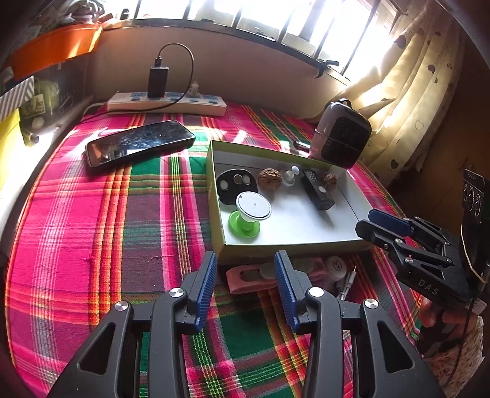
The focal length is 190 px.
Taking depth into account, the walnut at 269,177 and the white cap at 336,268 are 5 inches apart.
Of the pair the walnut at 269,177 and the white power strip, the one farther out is the white power strip.
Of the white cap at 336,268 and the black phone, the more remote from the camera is the black phone.
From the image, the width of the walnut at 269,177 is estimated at 1 inch.
